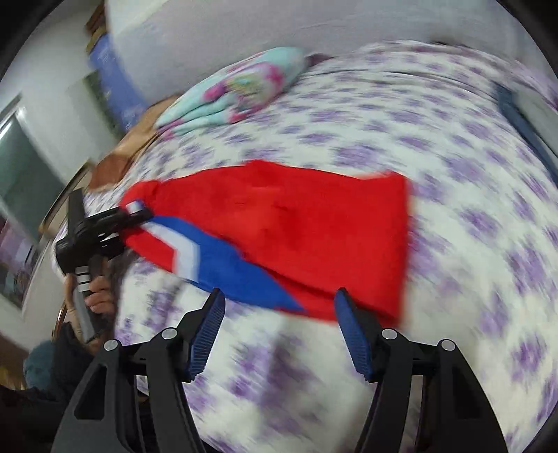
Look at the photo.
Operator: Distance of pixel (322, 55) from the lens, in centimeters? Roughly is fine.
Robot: Approximately 56 cm.
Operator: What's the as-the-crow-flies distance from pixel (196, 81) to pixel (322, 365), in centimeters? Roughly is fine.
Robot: The distance is about 113 cm.
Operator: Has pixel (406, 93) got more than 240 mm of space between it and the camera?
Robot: Yes
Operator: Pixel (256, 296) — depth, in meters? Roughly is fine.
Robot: 0.18 m from the camera.
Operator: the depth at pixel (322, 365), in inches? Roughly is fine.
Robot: Pixel (322, 365) sits about 5 in away.
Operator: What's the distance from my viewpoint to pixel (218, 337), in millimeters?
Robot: About 179 mm.
